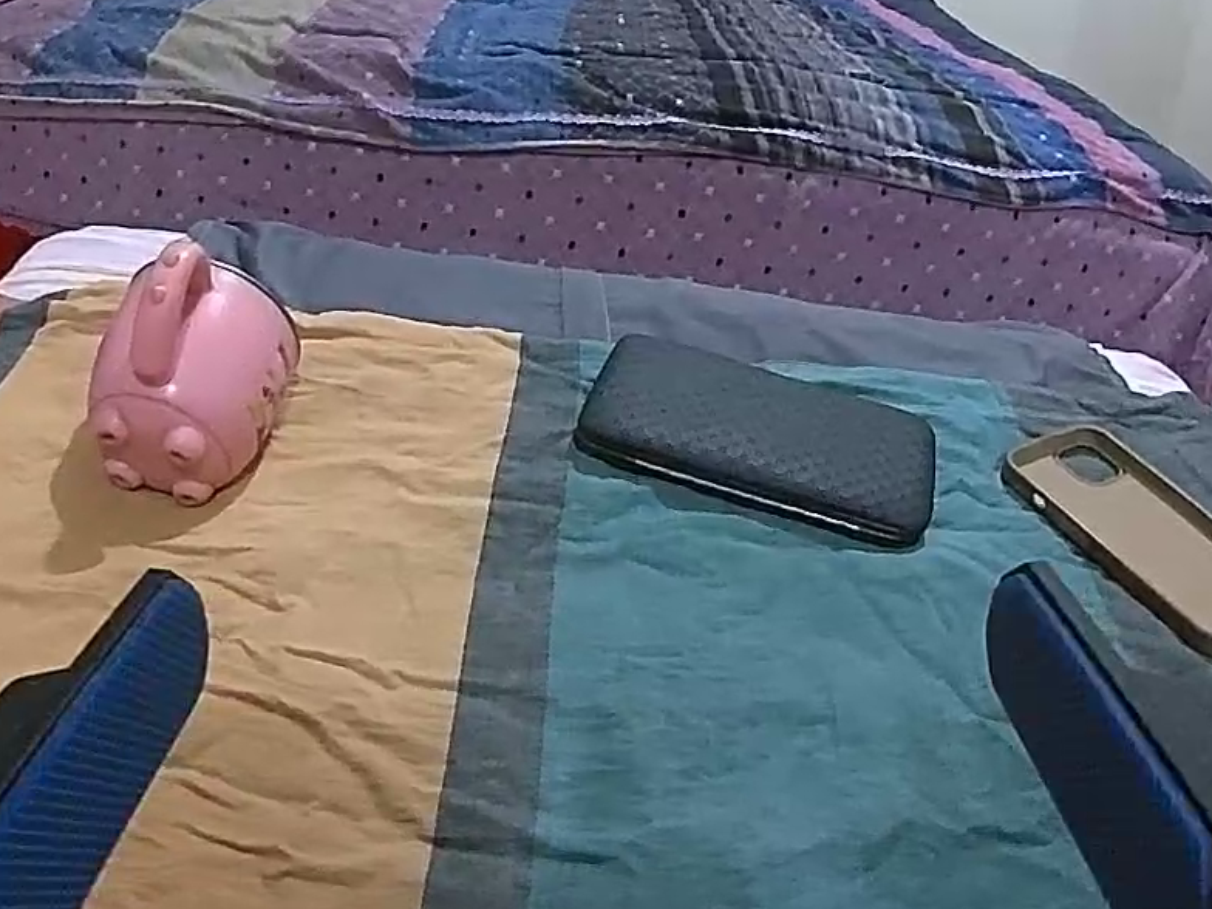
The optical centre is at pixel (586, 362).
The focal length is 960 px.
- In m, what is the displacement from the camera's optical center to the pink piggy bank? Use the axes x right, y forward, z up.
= (-0.141, 0.319, -0.018)
